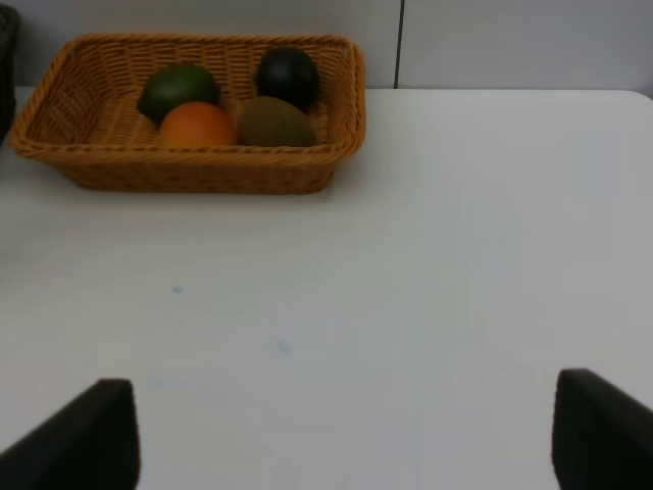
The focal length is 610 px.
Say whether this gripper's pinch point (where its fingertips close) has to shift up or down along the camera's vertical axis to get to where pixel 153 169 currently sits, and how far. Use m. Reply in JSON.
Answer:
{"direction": "up", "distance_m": 0.091}

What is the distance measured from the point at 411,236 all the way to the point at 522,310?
0.099 metres

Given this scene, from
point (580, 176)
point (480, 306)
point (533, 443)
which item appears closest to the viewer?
point (533, 443)

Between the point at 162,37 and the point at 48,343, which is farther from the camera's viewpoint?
the point at 162,37

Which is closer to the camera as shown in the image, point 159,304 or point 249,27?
point 159,304

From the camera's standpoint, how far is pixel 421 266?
447 mm

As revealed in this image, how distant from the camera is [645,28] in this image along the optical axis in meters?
0.564

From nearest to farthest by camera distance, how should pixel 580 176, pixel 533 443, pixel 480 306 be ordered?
pixel 533 443
pixel 480 306
pixel 580 176

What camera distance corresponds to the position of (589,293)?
0.428m

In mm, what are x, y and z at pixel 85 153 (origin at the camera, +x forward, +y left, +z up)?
(449, 173, 69)

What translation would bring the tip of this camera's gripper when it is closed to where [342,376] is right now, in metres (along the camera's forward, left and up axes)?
(0.264, -0.006, -0.049)

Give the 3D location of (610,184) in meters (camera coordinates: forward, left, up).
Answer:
(0.509, -0.234, 0.053)

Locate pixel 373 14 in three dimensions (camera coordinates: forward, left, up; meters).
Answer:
(0.566, -0.045, 0.214)

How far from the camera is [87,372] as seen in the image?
15.31 inches

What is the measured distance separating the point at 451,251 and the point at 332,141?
144mm

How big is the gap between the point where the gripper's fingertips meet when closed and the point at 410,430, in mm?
254

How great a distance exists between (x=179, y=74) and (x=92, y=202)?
128 mm

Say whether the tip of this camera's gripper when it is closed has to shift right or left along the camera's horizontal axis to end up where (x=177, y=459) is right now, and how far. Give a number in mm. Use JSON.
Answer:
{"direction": "left", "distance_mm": 87}

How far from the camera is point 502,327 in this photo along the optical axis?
16.10 inches

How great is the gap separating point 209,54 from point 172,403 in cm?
33.6

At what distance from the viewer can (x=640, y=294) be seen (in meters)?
0.427

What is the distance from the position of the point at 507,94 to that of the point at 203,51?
0.963 ft

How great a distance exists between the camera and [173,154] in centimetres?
44.8

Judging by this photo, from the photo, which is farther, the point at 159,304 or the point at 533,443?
the point at 159,304

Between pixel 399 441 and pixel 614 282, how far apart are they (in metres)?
0.200

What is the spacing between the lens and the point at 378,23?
22.53 inches

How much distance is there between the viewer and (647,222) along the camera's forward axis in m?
0.477
